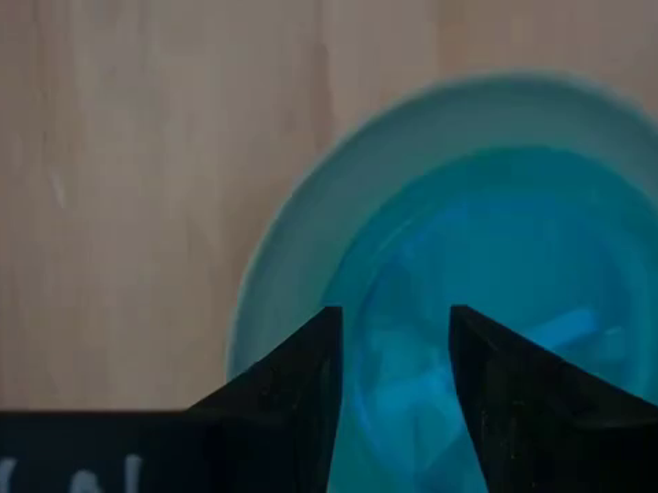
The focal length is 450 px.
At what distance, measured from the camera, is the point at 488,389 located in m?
0.08

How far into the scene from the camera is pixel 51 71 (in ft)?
0.55

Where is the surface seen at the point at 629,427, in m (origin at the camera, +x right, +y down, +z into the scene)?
(0.031, 0.019, 0.043)

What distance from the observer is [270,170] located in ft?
0.59

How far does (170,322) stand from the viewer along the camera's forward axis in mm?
177

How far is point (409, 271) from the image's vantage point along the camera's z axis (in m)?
0.17

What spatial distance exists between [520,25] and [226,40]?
127mm

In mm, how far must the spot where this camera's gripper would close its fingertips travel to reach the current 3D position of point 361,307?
66

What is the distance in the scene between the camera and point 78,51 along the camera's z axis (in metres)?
0.17

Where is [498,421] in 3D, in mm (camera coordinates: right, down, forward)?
(29, 30, 74)

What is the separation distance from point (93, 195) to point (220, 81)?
0.06m

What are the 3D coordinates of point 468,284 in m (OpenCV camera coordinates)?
(0.057, 0.015, 0.177)

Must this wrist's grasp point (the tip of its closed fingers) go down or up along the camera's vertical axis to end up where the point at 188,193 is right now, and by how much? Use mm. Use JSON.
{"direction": "up", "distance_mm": 41}

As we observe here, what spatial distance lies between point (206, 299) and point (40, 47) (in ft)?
0.36

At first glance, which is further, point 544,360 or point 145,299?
point 145,299

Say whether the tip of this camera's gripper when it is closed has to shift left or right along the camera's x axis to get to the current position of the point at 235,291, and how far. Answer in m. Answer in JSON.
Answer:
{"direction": "left", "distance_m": 0.055}

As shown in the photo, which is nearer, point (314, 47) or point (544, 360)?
point (544, 360)

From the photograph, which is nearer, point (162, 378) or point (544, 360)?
point (544, 360)

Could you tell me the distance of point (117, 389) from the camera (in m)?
0.17

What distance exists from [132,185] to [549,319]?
0.575 feet

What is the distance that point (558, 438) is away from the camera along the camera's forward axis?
5.6 cm

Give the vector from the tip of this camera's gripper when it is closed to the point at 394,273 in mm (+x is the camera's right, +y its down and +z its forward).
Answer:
(8, -10, 66)

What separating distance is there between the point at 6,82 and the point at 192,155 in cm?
6.8

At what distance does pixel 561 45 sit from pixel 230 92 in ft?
0.48

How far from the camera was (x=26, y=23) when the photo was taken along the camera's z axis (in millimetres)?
167
